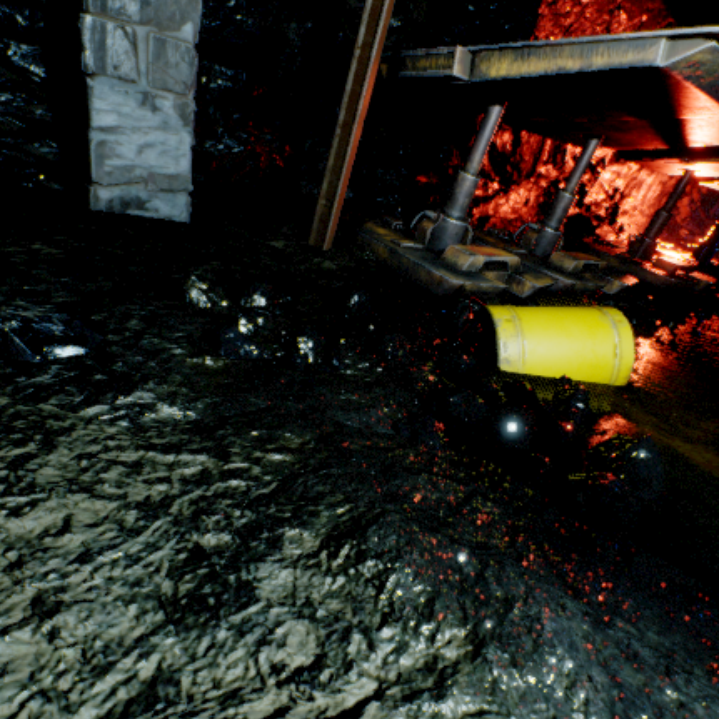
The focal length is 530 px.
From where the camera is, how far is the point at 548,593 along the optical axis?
65.2 inches

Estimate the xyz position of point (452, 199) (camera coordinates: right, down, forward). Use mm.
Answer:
(995, -1641, 5511)

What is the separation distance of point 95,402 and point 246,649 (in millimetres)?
1356

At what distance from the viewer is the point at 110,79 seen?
4.39 meters

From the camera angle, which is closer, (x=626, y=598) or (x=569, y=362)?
(x=626, y=598)

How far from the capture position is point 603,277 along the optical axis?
21.3 feet

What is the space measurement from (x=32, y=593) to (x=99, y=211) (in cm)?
396

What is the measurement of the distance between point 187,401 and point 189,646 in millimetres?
1310

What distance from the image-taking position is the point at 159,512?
1.82m

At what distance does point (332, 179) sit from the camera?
16.5 feet

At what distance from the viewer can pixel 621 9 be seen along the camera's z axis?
6.64m

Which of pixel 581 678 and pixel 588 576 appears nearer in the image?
pixel 581 678

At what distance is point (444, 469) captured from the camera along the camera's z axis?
258 centimetres

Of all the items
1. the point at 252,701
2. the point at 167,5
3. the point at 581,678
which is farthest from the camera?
the point at 167,5

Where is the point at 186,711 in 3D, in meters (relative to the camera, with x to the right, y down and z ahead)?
(-0.38, 0.80, 1.22)

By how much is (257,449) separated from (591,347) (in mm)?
2976

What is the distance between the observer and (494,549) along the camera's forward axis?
195 cm

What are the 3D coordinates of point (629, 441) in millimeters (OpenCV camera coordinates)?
(1627, 491, 3017)

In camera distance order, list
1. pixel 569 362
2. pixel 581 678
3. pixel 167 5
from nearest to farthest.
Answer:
1. pixel 581 678
2. pixel 569 362
3. pixel 167 5

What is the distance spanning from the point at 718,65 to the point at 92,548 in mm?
4278

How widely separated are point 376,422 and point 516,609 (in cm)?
138

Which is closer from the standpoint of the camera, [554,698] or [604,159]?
[554,698]

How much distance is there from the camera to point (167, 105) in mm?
4686
